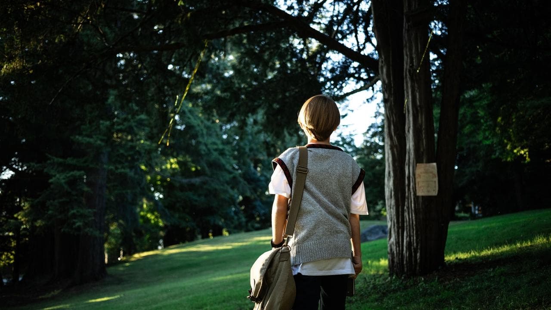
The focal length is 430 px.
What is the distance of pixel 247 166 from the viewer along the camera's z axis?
121ft

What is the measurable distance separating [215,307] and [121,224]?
1401 centimetres

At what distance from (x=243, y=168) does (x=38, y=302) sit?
77.2 feet

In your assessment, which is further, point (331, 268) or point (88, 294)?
point (88, 294)

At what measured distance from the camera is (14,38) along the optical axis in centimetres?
648

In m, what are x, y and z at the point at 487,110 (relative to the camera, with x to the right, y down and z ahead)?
(6.19, -1.30, 12.57)

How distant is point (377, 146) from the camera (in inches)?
1006

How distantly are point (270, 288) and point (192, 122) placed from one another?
21.2 m

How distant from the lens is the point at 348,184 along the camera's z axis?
8.57 feet

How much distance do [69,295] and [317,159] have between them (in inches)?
618

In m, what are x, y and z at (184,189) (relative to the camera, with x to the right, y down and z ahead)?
(-7.07, 2.69, 33.41)

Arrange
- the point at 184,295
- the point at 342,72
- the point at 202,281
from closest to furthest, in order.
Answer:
1. the point at 342,72
2. the point at 184,295
3. the point at 202,281

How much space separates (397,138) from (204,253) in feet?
59.9

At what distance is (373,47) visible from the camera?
8.87m

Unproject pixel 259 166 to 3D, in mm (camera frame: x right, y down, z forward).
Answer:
(-1555, 1141, 41469)

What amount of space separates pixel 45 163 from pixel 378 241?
12.3m

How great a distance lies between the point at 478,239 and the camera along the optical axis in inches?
373

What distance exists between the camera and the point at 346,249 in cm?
254

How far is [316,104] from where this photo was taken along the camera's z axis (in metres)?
2.64

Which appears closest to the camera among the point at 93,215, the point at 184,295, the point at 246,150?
the point at 184,295

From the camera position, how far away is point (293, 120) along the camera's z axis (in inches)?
402

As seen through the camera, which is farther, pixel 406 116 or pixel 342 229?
pixel 406 116

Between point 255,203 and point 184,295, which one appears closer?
point 184,295
